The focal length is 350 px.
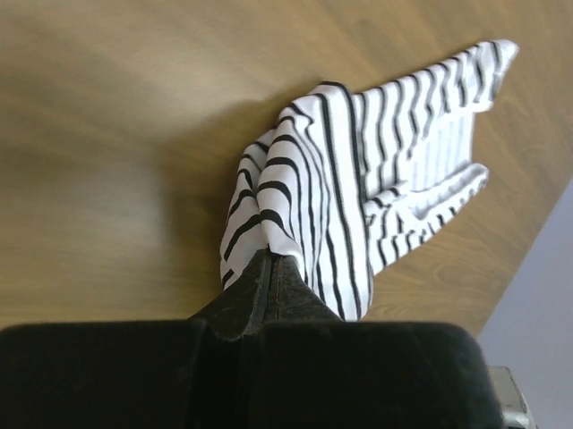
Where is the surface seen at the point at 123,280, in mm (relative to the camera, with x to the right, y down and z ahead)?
(-96, 35, 201)

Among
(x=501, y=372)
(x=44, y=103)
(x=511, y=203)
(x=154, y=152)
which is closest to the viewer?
(x=44, y=103)

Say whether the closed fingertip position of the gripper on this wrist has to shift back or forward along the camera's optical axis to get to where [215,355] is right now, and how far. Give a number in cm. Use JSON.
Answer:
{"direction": "back", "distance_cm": 10.4}

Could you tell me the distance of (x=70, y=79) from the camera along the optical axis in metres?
0.150

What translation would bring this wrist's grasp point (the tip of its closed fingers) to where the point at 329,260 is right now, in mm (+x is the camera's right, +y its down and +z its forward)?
(38, 16, 130)

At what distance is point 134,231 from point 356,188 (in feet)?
0.536

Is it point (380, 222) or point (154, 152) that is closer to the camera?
point (154, 152)

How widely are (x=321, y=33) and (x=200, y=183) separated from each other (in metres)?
0.120

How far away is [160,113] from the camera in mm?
178

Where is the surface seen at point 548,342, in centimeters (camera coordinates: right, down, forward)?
(51.7, 24.6, 69.0)

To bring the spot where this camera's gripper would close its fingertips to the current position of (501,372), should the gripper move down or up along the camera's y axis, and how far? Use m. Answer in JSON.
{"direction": "down", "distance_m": 0.078}

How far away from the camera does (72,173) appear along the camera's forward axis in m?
0.164

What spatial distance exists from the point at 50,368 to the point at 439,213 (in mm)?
382

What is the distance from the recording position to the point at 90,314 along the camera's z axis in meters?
0.197

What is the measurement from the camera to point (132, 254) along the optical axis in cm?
19.8

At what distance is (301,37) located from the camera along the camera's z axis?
0.209 meters

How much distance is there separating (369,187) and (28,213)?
227 mm

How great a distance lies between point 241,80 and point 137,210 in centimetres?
9.2

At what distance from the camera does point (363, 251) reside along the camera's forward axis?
0.993ft

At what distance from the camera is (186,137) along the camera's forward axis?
191mm

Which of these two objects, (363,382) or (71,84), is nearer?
(363,382)

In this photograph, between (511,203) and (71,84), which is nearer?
(71,84)

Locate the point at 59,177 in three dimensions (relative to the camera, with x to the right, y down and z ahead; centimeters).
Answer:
(-10.7, -2.0, 16.2)

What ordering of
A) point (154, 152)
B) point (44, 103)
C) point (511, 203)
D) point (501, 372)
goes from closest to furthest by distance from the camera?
point (44, 103)
point (154, 152)
point (501, 372)
point (511, 203)

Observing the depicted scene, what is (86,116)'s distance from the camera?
0.159 m

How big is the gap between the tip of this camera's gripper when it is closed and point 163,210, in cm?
8.5

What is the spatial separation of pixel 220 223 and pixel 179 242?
0.029m
